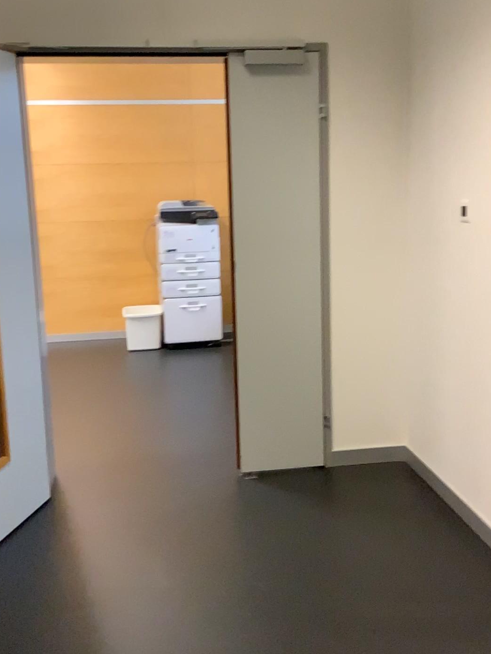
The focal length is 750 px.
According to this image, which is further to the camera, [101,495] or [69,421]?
[69,421]

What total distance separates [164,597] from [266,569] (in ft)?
1.30

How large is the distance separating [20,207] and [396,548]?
204 cm

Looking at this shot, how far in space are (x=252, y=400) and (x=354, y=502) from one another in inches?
26.5

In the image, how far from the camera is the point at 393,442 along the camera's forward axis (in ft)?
12.5

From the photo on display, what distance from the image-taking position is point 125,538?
121 inches

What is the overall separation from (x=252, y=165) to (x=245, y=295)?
2.00 ft

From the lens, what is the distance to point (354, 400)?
3752 millimetres

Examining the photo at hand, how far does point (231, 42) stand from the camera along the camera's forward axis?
3281 millimetres

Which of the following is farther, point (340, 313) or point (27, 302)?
point (340, 313)

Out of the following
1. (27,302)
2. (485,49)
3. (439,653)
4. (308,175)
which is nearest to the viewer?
(439,653)

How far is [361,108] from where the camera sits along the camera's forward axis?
135 inches

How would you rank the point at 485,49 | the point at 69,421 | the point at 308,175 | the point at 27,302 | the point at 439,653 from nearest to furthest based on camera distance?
the point at 439,653
the point at 485,49
the point at 27,302
the point at 308,175
the point at 69,421

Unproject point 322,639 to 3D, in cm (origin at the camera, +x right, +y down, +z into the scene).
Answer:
(24, 97, 238)

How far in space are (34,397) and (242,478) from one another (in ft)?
3.49

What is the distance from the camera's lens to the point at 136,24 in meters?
3.21

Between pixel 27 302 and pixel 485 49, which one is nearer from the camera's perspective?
pixel 485 49

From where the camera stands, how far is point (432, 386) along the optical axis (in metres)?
3.49

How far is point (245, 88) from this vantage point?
3.32m

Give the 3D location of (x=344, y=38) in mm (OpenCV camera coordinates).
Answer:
(452, -1320, 3352)

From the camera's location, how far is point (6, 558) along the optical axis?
2937mm

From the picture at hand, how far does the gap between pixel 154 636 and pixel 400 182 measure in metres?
2.27

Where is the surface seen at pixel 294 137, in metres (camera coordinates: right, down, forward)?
(0.23, -0.88, 3.41)
